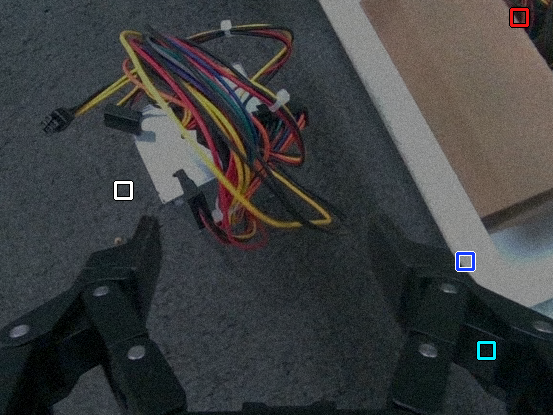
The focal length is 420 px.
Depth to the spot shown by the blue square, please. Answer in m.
0.330 meters, roughly.
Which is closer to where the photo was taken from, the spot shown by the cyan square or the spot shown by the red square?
That's the spot shown by the cyan square.
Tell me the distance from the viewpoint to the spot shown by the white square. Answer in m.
Looks like 0.436 meters.
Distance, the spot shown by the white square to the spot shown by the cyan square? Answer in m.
Roughly 0.395 meters.
